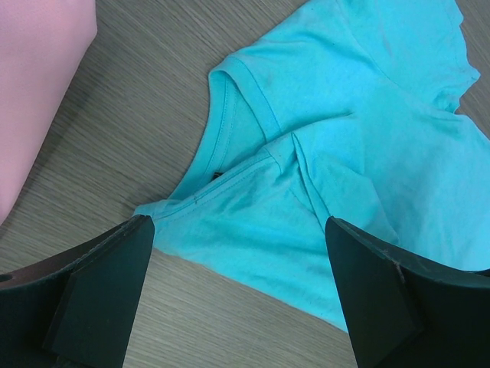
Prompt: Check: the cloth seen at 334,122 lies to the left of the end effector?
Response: No

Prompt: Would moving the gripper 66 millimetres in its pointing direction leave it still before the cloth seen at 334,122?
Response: Yes

